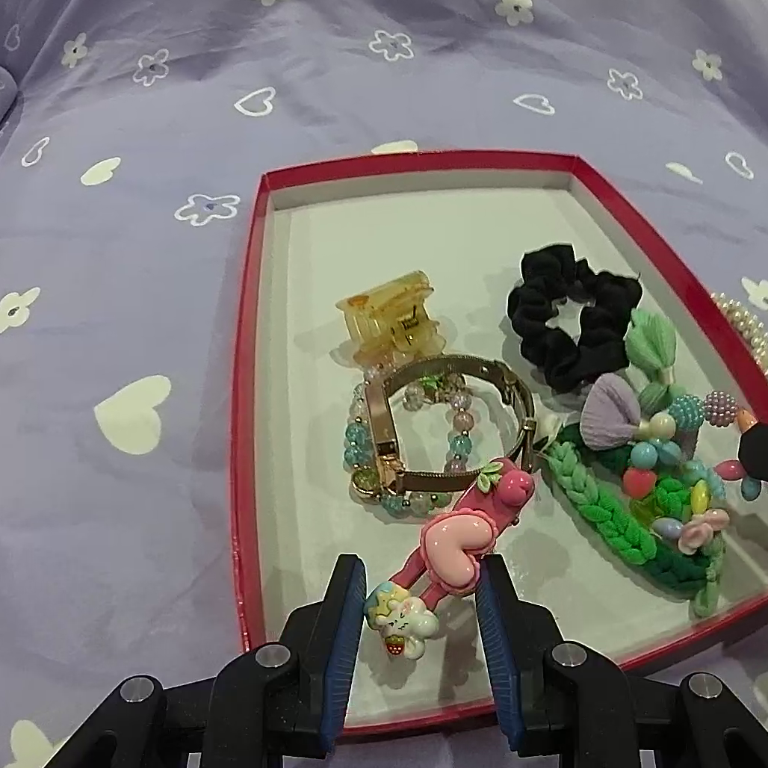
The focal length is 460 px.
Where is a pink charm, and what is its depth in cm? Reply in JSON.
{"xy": [454, 542], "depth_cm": 11.7}
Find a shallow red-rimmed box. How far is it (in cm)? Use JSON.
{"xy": [334, 228], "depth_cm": 23.7}
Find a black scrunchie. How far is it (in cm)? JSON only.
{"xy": [553, 273], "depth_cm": 19.7}
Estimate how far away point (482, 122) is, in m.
0.298
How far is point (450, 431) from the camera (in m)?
0.172
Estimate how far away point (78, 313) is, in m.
0.190
